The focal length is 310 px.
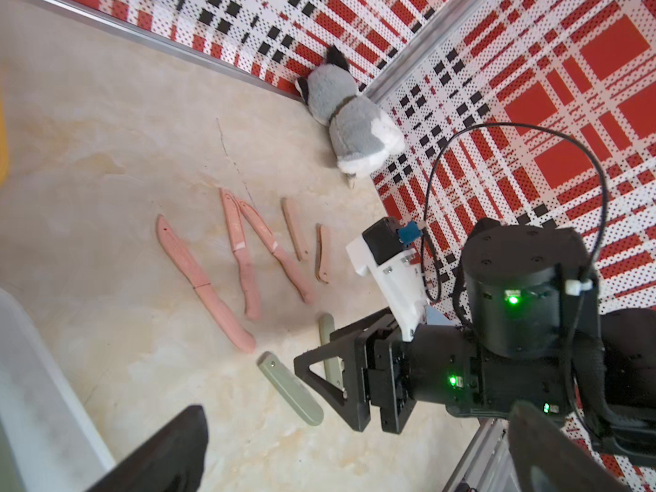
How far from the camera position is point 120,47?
0.432 meters

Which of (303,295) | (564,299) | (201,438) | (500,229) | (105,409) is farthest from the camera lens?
(303,295)

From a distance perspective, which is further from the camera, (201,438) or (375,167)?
(375,167)

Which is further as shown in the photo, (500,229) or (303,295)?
(303,295)

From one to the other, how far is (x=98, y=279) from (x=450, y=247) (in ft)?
2.050

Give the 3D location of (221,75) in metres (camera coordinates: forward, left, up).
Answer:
(0.538, 0.175, 0.265)

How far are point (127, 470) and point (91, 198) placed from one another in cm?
33.0

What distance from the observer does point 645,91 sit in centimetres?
45.4

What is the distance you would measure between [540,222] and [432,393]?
0.495 meters

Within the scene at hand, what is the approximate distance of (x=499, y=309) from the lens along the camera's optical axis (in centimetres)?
17.3

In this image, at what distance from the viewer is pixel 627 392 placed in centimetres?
16.9

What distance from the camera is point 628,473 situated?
0.501 metres

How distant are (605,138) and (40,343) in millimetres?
747

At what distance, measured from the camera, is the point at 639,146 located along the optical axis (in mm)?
464

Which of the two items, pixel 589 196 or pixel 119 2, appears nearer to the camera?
pixel 119 2

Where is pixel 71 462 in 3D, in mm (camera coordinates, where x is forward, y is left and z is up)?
(235, 176, -140)

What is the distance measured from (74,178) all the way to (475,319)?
1.248 feet

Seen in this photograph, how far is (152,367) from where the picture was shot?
302 mm

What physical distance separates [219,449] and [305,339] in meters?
0.150

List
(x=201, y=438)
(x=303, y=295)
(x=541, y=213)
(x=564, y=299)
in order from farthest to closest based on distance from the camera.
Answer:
(x=541, y=213), (x=303, y=295), (x=564, y=299), (x=201, y=438)

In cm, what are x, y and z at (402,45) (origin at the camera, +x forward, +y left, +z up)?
(69.4, -17.1, 42.6)

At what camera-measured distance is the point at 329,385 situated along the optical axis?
0.266 meters

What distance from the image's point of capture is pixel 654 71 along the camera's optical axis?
445mm
